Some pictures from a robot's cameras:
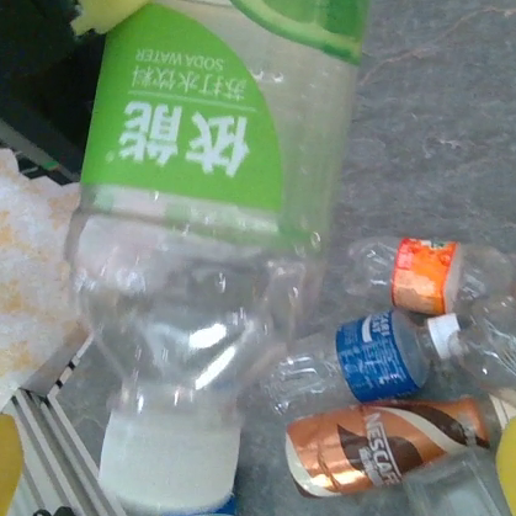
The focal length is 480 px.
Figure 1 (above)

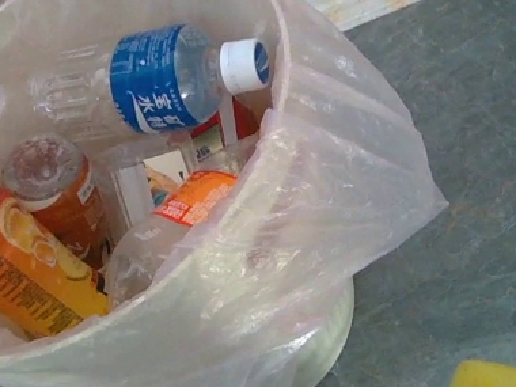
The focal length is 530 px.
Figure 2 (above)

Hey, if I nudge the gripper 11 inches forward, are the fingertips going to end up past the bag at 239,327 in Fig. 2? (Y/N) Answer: Y.
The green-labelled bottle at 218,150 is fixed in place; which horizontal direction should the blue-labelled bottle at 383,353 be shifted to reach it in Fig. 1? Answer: Left.
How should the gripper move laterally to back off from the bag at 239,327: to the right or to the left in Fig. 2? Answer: Left.
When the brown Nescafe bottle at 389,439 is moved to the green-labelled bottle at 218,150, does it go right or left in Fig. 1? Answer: Left.
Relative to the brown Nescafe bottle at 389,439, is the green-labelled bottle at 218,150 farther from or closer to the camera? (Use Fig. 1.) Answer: Closer.
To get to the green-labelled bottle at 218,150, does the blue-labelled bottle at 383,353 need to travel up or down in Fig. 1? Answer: Up.
